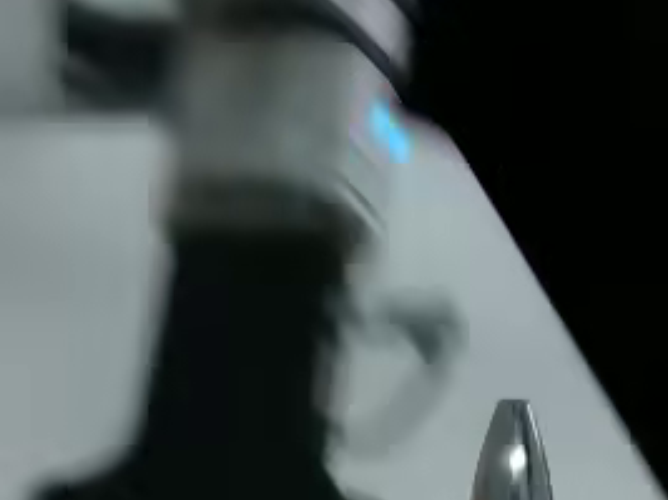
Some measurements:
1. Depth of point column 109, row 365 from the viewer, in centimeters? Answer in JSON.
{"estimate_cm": 57.4}
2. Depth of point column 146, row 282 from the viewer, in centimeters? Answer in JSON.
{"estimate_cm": 62.0}
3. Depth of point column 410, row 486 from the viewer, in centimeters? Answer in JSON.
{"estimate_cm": 54.8}
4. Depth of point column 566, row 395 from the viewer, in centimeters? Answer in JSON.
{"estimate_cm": 60.2}
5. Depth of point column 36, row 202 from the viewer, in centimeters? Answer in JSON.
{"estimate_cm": 65.4}
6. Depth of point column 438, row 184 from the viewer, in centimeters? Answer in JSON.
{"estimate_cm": 70.8}
